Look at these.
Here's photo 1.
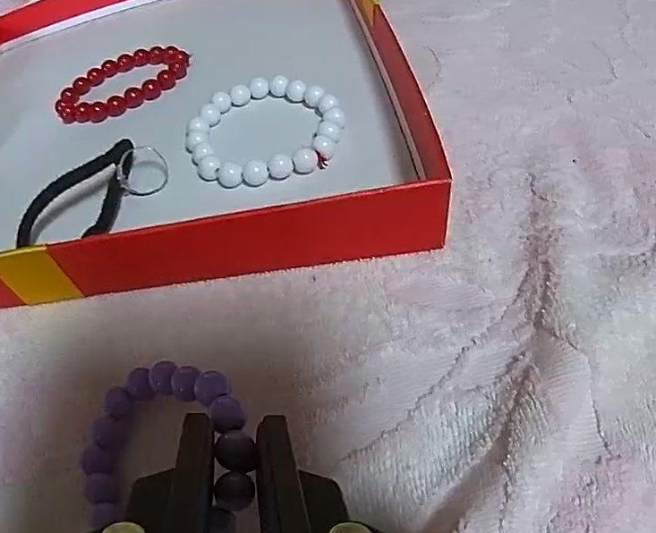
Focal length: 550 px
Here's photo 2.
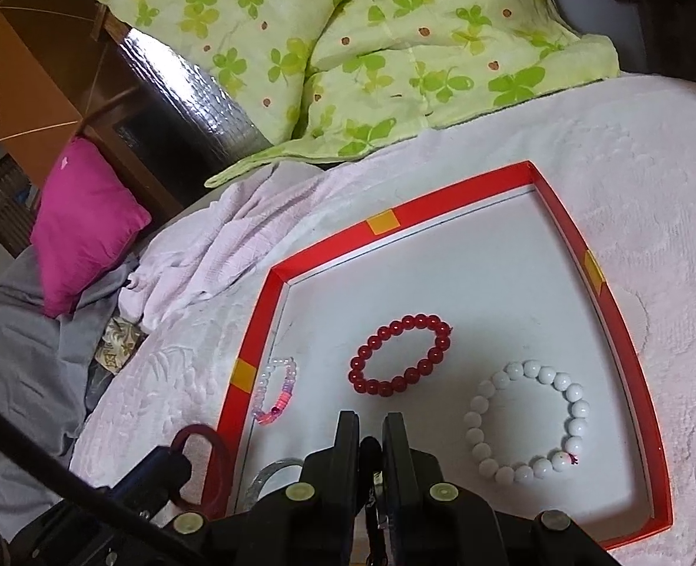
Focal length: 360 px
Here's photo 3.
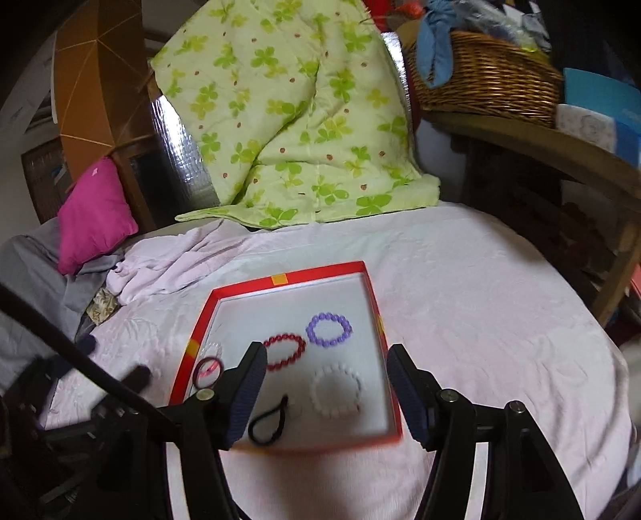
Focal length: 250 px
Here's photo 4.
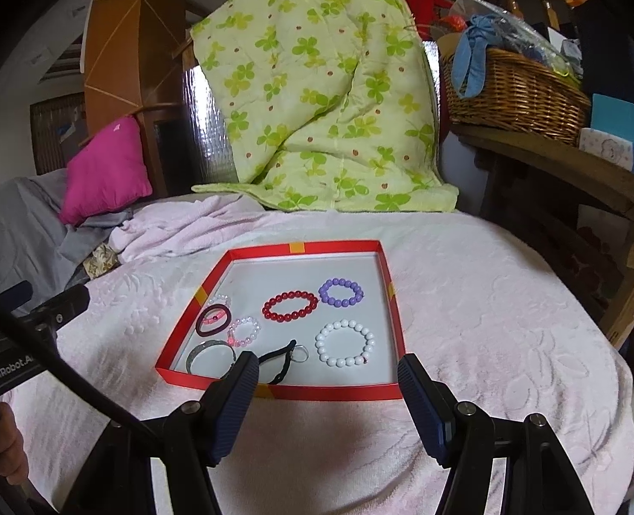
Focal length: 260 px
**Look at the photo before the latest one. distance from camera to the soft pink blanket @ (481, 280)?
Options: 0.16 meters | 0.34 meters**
0.34 meters

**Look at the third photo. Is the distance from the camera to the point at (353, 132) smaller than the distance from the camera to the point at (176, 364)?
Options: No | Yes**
No

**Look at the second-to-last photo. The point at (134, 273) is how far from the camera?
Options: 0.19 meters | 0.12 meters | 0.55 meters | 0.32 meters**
0.55 meters

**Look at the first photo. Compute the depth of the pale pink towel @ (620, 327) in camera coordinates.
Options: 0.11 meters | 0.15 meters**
0.15 meters

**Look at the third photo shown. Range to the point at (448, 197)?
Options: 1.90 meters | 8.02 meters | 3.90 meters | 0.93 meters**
0.93 meters

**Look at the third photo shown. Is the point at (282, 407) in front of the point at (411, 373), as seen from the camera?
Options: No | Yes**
No

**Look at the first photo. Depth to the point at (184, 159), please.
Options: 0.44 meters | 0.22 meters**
0.22 meters

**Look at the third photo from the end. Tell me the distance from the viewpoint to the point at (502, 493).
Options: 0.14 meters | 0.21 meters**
0.14 meters

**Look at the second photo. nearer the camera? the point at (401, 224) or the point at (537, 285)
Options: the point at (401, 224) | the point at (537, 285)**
the point at (537, 285)

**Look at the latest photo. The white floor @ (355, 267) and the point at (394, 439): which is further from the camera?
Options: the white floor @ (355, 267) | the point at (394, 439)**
the white floor @ (355, 267)

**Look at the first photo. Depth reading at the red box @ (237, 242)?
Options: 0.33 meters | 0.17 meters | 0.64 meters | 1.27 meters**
0.17 meters

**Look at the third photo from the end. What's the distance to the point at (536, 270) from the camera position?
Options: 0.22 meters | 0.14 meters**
0.22 meters

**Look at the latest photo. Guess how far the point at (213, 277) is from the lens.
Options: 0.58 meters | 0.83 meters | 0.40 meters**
0.40 meters

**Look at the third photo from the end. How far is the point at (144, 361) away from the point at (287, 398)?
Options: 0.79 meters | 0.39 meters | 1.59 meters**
0.39 meters

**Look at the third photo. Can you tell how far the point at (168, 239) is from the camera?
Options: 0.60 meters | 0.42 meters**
0.60 meters

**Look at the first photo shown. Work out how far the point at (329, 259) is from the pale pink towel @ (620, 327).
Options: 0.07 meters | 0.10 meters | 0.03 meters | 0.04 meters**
0.10 meters

